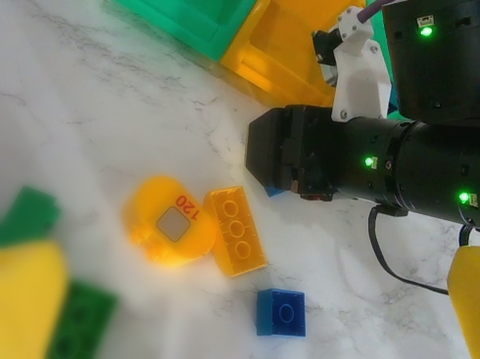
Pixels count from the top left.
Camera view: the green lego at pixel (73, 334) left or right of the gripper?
left
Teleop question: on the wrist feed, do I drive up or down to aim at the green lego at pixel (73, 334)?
down
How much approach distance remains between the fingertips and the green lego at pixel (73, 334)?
5.8 centimetres
